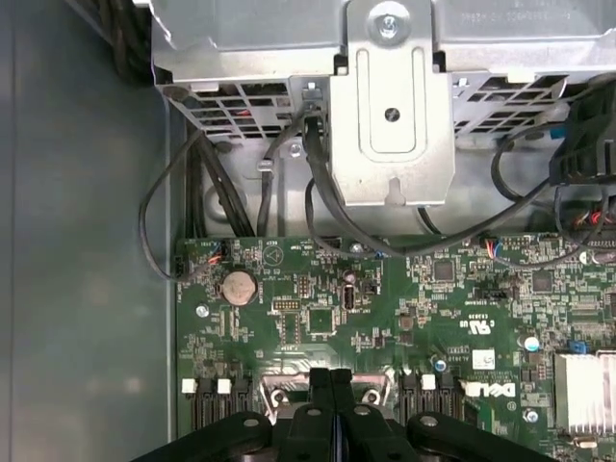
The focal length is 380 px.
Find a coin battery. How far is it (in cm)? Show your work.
Location: (239, 286)
Edges: (226, 274), (252, 300)
Size in the image = sqrt((252 - 226)^2 + (300 - 274)^2) = 37 px
True size ≈ 2.2 cm
Distance = focal length * true size / size in the image = 380 * 2.2 / 37 = 22.6 cm
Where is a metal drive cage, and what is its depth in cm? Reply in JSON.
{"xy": [395, 86], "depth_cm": 15.0}
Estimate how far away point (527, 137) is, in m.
0.239
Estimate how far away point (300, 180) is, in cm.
24.7
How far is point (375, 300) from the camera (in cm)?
22.9
